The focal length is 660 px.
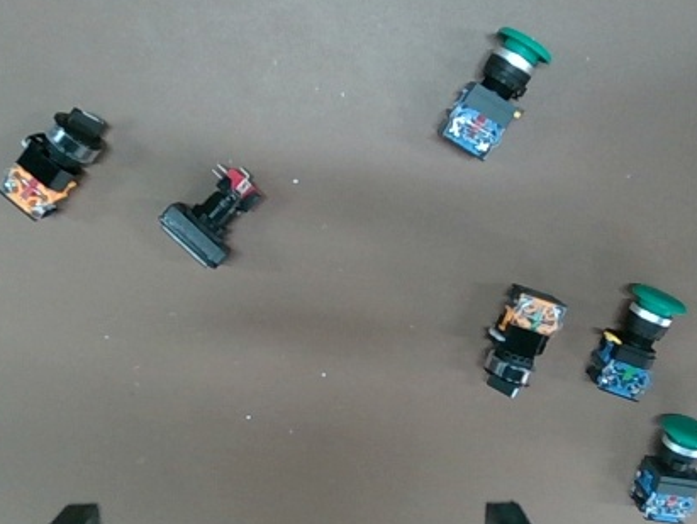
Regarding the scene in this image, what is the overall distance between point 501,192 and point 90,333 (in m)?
0.313

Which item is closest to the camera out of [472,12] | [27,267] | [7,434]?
[472,12]

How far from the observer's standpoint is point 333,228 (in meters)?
0.463

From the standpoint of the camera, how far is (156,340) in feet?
1.576

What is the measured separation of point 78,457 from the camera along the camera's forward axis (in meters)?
0.502

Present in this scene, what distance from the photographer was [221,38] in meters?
0.432

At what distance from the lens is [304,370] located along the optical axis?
0.488m

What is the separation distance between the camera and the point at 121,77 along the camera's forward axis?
43.6 cm

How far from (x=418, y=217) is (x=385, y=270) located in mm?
44

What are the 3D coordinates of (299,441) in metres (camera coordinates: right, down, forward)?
(-0.038, 0.139, 0.502)

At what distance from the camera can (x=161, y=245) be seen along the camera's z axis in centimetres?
46.4

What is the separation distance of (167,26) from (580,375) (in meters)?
0.383

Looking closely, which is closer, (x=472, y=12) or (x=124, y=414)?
(x=472, y=12)

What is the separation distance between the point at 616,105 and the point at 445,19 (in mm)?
129

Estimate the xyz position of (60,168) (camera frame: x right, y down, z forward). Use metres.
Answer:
(-0.187, -0.060, 0.423)

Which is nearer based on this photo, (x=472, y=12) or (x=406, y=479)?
(x=472, y=12)

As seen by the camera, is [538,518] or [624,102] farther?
[538,518]

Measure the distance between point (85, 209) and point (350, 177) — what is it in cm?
18.6

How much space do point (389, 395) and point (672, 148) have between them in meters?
0.265

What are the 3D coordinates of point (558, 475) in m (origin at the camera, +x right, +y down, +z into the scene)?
(0.166, 0.169, 0.513)

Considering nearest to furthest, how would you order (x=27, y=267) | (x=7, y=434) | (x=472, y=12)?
(x=472, y=12), (x=27, y=267), (x=7, y=434)

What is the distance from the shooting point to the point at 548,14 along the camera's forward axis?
1.419 ft

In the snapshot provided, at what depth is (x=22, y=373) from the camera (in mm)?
485
